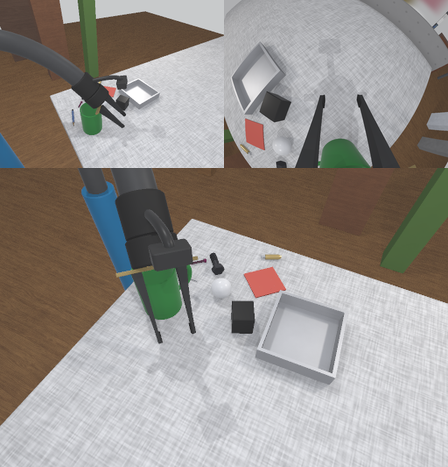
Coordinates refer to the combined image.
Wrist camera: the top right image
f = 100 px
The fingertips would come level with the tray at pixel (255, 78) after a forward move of 0.065 m.
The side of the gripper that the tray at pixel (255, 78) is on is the left.
